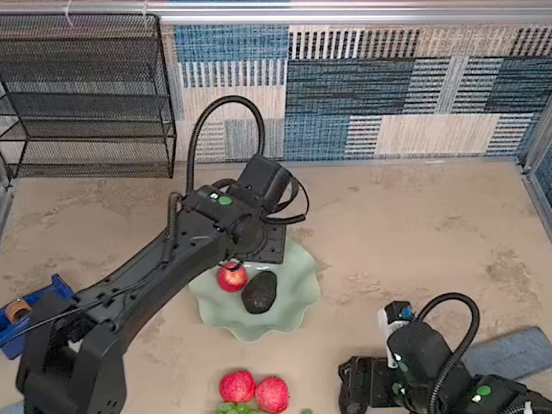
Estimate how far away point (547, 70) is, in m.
1.098
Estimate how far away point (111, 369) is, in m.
0.502
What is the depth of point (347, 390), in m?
0.789
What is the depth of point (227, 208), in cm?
63.8
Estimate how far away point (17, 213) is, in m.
1.161
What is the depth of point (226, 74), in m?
1.101
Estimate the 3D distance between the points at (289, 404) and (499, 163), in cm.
76.6
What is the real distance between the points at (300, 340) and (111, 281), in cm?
47.1
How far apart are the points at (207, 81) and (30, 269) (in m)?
0.511
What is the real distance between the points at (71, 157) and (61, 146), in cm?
4.7
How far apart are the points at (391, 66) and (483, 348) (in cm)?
55.9
